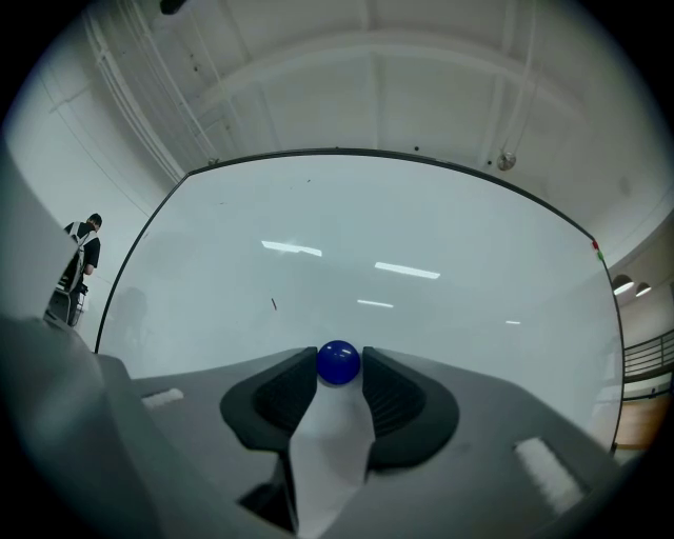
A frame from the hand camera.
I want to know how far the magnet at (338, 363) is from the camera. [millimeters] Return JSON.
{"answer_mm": 104}
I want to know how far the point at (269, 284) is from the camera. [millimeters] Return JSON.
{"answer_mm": 133}
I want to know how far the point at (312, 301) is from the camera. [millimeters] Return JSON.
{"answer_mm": 123}
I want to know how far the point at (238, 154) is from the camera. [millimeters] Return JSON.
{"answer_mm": 2180}
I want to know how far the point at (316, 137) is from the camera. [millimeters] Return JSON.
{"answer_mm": 1867}
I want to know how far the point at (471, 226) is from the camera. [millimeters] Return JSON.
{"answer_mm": 145}
